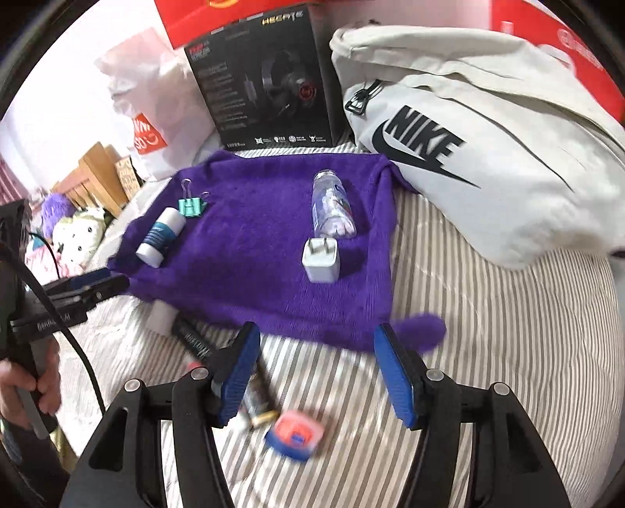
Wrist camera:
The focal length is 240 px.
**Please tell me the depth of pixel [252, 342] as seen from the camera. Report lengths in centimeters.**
Roughly 10.0 cm.

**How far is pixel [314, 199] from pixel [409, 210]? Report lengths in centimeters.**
Just about 10.5 cm.

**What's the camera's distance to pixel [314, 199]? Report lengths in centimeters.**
Pixel [314, 199] sits about 23.9 cm away.

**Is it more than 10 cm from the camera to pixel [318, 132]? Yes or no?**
Yes.

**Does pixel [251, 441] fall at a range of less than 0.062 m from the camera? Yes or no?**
No.

